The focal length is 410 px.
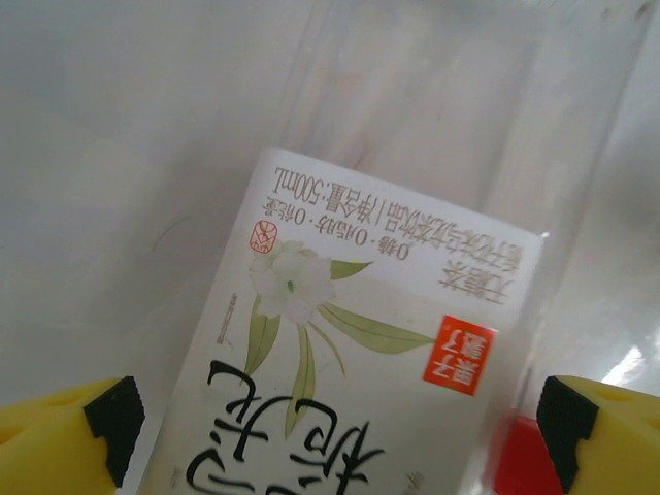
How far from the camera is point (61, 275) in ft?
0.401

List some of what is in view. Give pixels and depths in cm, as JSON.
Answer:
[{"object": "white-labelled bottle", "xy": [361, 361], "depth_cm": 7.3}]

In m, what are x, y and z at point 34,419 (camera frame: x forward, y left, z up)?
(0.073, 0.054, -0.031)

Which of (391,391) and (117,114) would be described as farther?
(117,114)

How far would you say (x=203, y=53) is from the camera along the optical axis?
0.405 ft

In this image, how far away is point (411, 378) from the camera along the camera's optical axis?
73 millimetres

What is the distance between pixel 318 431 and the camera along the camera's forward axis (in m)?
0.073

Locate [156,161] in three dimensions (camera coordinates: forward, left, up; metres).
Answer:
(0.123, 0.053, 0.026)

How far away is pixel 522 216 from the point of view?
0.406 feet

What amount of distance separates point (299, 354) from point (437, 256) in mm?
30

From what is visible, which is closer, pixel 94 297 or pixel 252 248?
pixel 252 248

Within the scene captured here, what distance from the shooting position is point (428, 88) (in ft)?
0.407

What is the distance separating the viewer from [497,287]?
2.89 inches

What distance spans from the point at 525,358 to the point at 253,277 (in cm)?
9.3

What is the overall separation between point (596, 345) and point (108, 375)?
0.149m

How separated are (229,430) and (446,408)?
0.131 feet

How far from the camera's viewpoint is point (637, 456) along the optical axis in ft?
0.205
